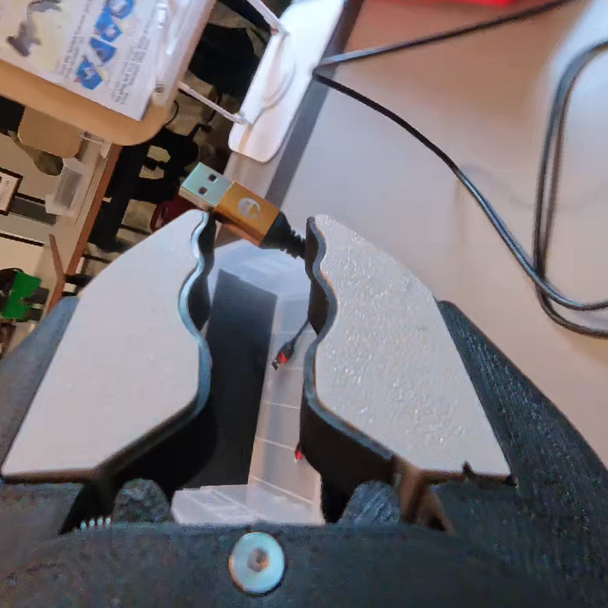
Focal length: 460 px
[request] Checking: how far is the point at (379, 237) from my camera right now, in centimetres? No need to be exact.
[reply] About 40 centimetres.
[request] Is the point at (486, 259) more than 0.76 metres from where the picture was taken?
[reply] No.
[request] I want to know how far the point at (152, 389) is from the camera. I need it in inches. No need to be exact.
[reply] About 3 inches.
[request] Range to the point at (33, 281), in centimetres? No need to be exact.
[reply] About 189 centimetres.
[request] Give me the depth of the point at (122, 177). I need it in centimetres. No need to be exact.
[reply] About 167 centimetres.
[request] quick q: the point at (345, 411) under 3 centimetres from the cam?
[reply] No.
